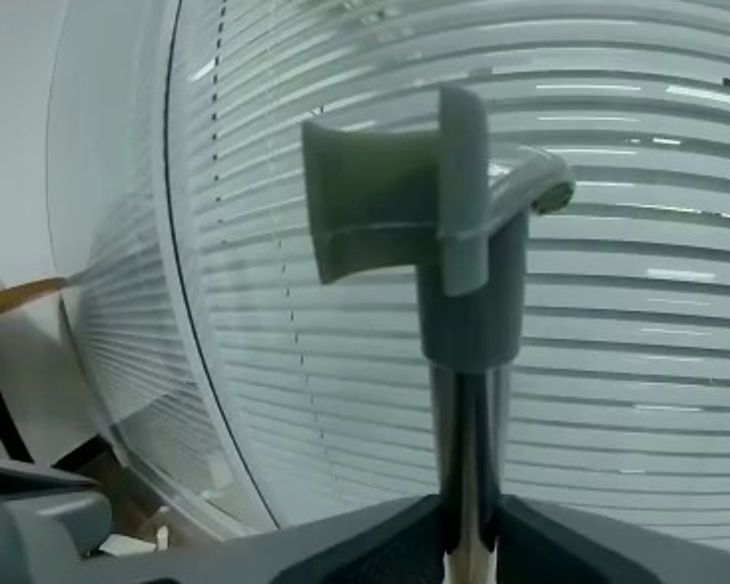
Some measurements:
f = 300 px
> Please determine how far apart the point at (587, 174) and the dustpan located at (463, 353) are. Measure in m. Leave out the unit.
0.161
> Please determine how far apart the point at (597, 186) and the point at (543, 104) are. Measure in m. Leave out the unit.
0.062
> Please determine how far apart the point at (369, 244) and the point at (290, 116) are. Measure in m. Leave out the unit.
0.263
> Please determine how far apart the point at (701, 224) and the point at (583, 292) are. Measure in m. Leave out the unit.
0.088
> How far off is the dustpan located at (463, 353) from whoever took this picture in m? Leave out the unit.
0.065
